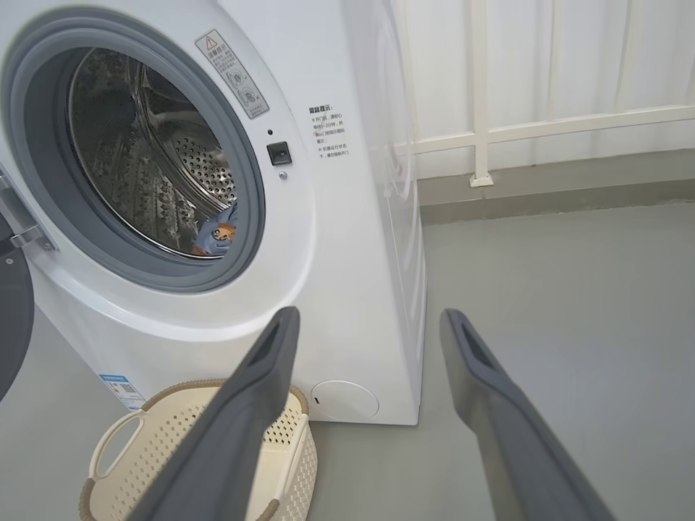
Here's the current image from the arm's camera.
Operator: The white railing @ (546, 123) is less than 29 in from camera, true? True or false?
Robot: false
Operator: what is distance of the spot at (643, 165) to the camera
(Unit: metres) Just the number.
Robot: 1.002
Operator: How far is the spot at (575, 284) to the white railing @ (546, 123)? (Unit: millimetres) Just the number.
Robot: 507
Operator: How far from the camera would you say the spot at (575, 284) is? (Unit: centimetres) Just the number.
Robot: 73.8
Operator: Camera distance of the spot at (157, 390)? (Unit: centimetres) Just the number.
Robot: 61.5
